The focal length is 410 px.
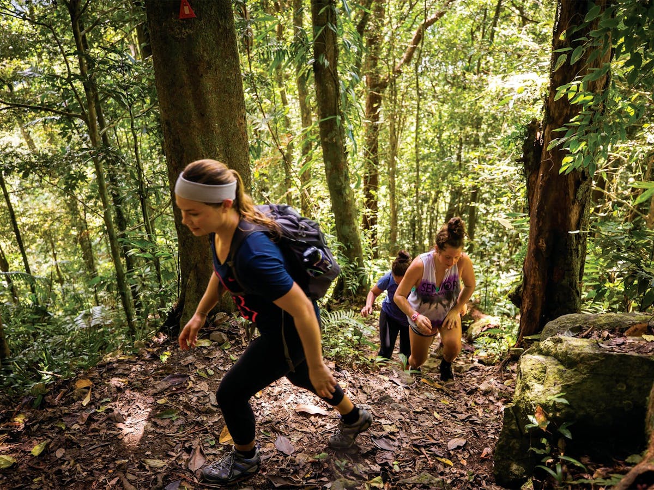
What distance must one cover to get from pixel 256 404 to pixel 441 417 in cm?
182

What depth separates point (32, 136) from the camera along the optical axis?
15422 mm

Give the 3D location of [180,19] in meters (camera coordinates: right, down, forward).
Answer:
(-1.42, -2.18, 4.01)

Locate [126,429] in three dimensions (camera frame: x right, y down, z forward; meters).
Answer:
(-1.62, 1.49, 3.33)

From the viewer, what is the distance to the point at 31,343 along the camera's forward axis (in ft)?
19.9

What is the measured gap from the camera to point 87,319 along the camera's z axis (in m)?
5.53

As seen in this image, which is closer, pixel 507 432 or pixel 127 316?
pixel 507 432

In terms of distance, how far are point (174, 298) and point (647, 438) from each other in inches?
194

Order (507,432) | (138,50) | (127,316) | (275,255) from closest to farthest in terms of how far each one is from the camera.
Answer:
(275,255) → (507,432) → (127,316) → (138,50)

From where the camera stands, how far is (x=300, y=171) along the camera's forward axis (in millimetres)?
9867

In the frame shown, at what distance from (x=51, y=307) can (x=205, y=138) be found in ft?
27.1

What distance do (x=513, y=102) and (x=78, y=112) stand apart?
7.47 meters

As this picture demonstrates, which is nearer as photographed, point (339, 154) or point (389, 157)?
point (339, 154)

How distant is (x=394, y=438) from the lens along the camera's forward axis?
3494 mm

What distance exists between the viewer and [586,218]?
15.8 feet

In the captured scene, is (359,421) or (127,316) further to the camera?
(127,316)

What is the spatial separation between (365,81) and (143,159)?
7257 mm

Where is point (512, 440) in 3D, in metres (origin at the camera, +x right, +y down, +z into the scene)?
(1.30, 1.37, 2.90)

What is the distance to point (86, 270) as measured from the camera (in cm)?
1306

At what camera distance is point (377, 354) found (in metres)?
6.23

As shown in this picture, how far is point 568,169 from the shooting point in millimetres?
3723

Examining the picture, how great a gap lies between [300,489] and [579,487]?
1709 millimetres

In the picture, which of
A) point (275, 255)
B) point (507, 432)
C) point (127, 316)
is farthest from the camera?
point (127, 316)
